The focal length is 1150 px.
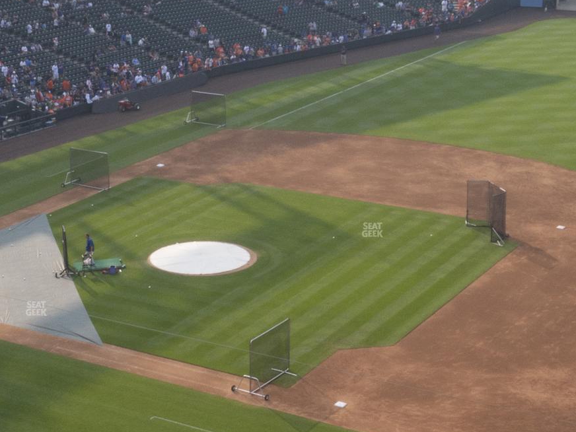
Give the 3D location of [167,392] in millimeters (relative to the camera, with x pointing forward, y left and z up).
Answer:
(30532, 3220, -4699)

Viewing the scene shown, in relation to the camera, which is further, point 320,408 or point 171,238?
point 171,238

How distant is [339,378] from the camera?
31.3m

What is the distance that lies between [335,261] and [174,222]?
24.0ft

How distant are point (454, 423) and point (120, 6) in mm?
48636

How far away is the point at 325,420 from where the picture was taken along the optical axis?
95.7 ft

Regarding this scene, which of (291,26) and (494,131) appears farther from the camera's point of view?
(291,26)

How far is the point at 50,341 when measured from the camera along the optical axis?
110 feet

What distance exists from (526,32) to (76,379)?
55943 mm

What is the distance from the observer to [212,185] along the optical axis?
47.8m

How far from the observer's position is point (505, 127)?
183 feet

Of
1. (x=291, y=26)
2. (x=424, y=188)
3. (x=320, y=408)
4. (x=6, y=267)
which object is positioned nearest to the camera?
(x=320, y=408)

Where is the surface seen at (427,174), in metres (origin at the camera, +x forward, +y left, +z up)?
(49.07, -5.81, 1.72)

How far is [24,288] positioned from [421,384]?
45.8 feet

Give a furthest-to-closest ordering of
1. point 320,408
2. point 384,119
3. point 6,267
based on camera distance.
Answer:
point 384,119 → point 6,267 → point 320,408

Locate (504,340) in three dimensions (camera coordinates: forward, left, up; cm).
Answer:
(3340, -615, -356)

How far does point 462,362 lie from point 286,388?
5.07 meters

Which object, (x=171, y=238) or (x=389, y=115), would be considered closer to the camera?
(x=171, y=238)

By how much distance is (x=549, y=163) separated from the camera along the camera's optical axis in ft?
164

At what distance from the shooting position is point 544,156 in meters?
50.9

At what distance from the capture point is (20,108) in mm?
57183

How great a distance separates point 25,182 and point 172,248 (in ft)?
35.0

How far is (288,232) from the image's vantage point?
1661 inches
